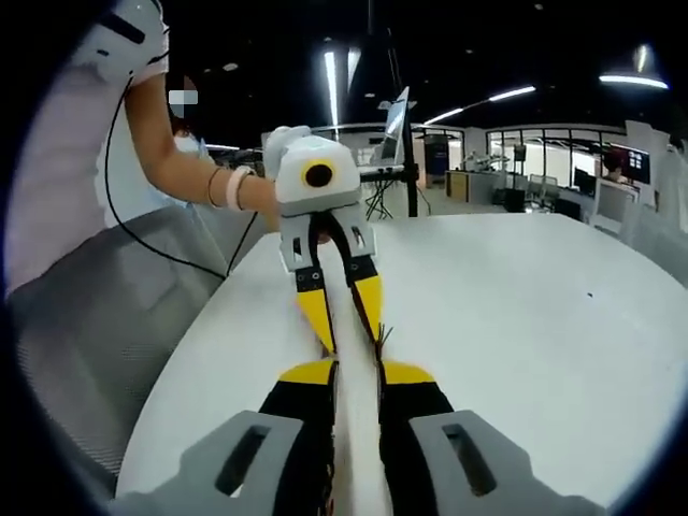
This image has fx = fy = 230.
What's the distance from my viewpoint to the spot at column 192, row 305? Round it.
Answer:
29 cm.
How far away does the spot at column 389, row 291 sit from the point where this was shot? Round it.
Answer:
30 cm.
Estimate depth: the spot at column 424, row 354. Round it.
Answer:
19 cm.
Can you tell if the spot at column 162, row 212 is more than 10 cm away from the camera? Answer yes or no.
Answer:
Yes.
